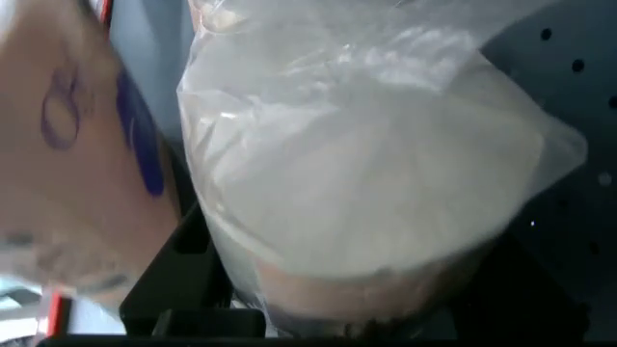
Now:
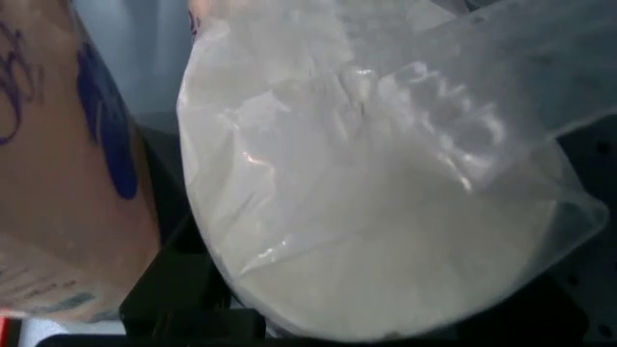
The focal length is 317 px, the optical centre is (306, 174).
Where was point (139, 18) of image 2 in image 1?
[164, 46]
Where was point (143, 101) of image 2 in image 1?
[168, 117]
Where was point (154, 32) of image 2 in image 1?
[177, 57]
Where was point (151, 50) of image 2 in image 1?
[175, 73]
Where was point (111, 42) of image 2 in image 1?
[141, 68]
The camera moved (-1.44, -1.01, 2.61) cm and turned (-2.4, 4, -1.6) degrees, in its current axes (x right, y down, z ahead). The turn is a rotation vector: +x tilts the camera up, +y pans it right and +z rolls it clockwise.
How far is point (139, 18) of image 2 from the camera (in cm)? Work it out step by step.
In image 1: (164, 46)
Lens distortion: small
Without the rotation = (164, 46) rotated by (2.4, -4, 1.6) degrees = (138, 21)
Shift in y = 21 - 18 = 3 px, too small to triangulate
Depth ≈ 32.5 cm
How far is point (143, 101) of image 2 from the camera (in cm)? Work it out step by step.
In image 1: (168, 117)
Lens distortion: small
Without the rotation = (168, 117) rotated by (2.4, -4, 1.6) degrees = (141, 97)
Shift in y = 97 - 101 = -4 px, too small to triangulate
Depth ≈ 27.3 cm
